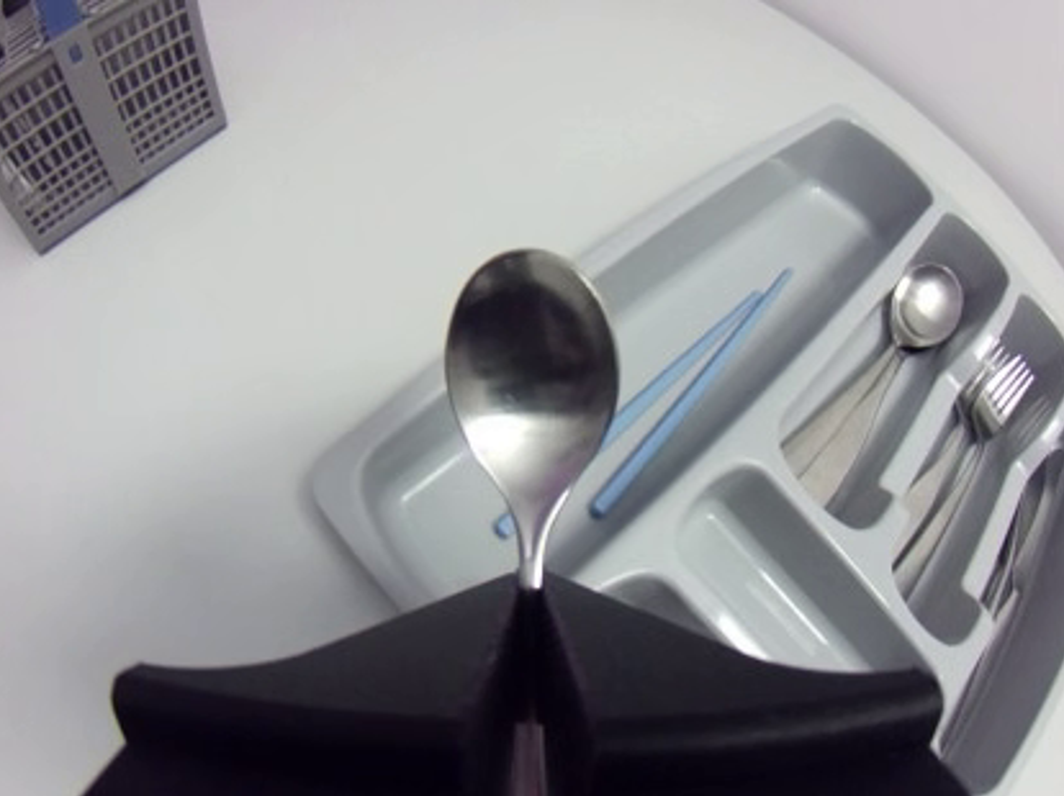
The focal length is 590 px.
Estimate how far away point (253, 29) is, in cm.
34.2
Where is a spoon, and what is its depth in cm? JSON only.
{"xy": [528, 337], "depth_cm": 9.8}
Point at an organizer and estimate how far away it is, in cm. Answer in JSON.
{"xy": [756, 566], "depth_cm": 20.8}
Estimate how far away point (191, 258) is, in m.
0.248
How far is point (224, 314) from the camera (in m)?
0.237
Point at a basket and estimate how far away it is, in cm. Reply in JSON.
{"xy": [93, 103], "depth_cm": 19.5}
